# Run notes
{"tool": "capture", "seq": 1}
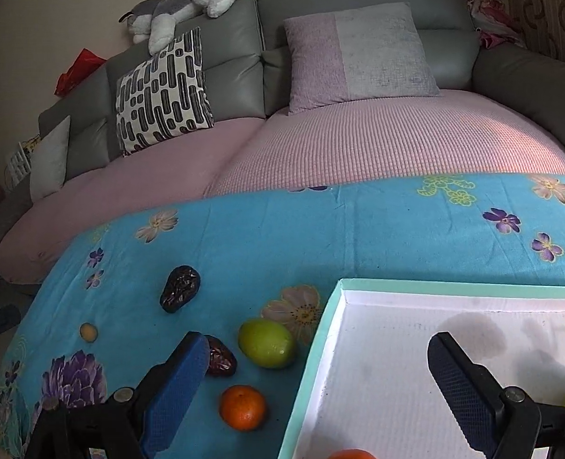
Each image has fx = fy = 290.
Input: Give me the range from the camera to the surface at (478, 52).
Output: Around 0.672 m
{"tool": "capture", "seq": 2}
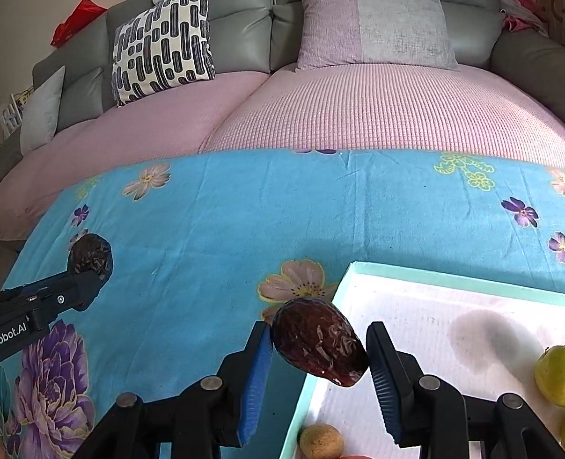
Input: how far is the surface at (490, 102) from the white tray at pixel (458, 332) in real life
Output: Around 0.458 m
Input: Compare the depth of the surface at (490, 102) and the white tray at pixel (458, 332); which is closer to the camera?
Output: The white tray at pixel (458, 332)
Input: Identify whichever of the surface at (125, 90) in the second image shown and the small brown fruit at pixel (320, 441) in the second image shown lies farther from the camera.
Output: The surface at (125, 90) in the second image shown
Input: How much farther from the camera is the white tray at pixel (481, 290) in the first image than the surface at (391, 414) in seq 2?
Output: 0.114 m
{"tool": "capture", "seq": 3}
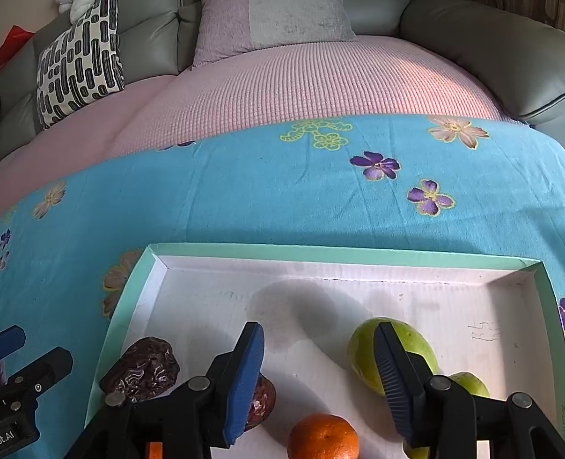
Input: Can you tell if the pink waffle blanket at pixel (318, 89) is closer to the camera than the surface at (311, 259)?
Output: No
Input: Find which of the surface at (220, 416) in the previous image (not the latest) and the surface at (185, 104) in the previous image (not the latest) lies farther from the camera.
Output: The surface at (185, 104) in the previous image (not the latest)
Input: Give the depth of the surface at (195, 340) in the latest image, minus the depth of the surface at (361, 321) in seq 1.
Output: -0.041 m
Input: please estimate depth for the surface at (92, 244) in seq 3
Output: Around 0.273 m
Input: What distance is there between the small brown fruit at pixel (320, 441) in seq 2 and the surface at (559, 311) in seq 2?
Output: Around 0.211 m
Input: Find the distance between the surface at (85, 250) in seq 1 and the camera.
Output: Around 0.463 m
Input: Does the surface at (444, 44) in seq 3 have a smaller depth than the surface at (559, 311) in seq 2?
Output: No
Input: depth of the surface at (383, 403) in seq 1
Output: Around 0.163 m
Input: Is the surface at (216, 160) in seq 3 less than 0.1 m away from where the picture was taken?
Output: No
